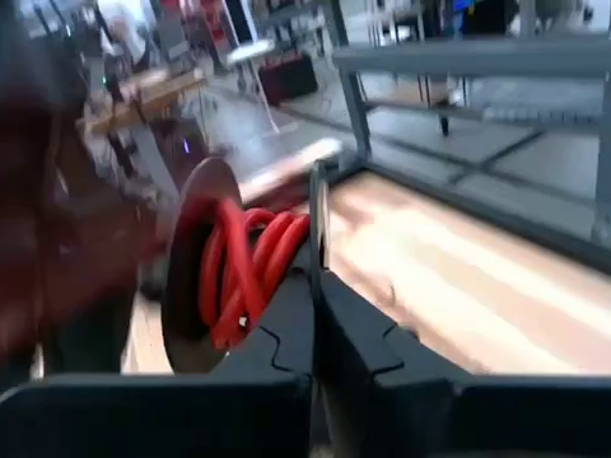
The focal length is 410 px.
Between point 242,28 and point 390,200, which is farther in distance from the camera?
point 242,28

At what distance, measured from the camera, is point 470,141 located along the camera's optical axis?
235.3cm

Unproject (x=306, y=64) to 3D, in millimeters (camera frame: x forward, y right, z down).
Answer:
(3919, 1, -1571)

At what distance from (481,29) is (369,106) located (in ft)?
4.854

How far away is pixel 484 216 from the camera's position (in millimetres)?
475

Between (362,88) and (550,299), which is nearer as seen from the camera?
(550,299)

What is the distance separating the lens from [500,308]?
37.4cm

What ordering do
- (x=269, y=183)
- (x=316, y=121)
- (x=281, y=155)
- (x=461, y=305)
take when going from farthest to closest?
(x=316, y=121) > (x=281, y=155) > (x=269, y=183) > (x=461, y=305)

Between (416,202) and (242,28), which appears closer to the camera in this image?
(416,202)

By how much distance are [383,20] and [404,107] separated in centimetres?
36.6

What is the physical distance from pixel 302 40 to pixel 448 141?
9.683 feet

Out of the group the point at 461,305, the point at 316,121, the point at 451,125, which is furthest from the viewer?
the point at 316,121

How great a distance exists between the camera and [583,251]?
38.5cm

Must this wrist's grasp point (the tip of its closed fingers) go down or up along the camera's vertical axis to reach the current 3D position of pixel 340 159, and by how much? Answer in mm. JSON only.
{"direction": "up", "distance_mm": 130}

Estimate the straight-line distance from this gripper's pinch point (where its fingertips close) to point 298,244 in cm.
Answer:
1.6

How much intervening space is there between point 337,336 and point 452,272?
37.7cm

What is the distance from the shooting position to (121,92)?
6.369 feet

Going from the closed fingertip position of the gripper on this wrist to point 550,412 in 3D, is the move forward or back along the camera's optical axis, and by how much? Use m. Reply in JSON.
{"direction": "back", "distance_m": 0.074}

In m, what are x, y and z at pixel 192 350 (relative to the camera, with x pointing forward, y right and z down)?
(0.113, -0.032, 0.034)

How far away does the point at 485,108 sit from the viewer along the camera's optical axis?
1479 mm

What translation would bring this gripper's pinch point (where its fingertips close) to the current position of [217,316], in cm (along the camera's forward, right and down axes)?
(0.7, -2.7, 0.7)

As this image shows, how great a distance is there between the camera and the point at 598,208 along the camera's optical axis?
1293 mm

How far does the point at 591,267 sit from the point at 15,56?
1.439ft

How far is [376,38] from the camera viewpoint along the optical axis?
1764 millimetres

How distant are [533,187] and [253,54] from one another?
2.144m

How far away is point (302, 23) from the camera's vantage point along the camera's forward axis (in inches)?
183.43

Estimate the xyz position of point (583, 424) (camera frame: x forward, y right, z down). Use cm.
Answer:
(3.7, 2.3, 1.7)
